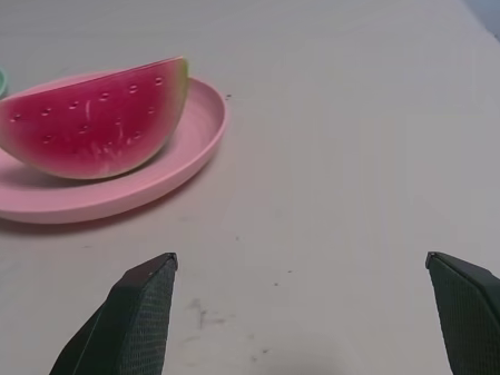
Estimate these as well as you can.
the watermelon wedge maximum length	0.109m
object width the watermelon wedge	0.060m
